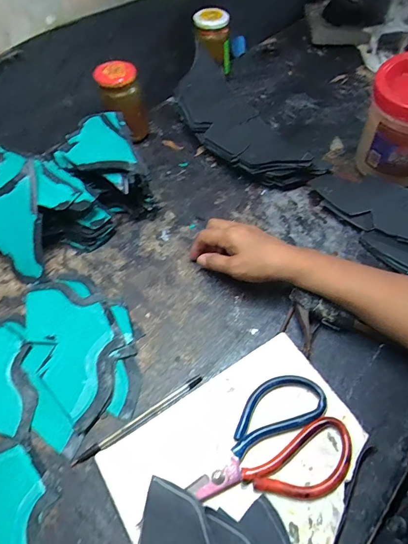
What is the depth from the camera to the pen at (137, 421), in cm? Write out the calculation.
Opposite edges: (72, 466), (202, 378)
True span across the view ≈ 15.9 cm
Span in pixels = sqrt((202 - 72)^2 + (466 - 378)^2) = 157 px
Focal length ≈ 360 px
Depth = focal length * true span / span in pixels = 360 * 15.9 / 157 = 36.5 cm
